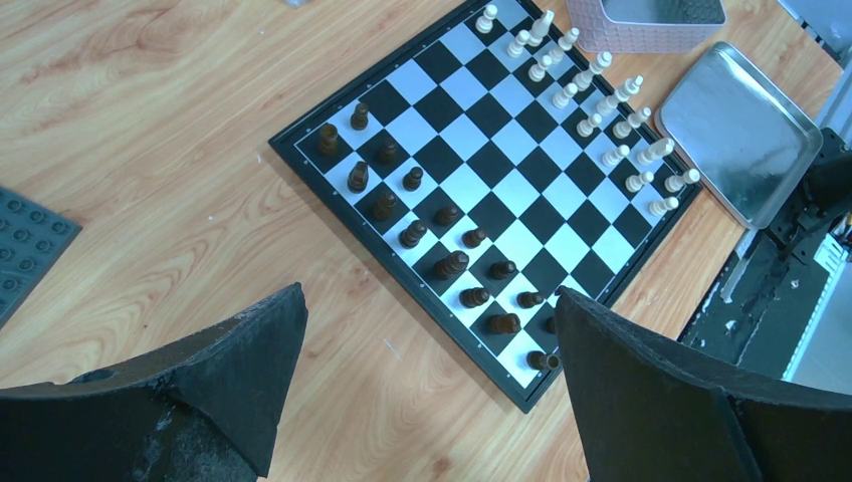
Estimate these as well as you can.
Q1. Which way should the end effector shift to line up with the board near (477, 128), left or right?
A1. right

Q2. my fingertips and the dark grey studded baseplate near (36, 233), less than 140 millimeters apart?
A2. no

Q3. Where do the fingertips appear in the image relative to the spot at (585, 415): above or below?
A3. above

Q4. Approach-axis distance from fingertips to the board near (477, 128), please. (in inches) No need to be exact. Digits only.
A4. 10

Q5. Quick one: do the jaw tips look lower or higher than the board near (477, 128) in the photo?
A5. lower

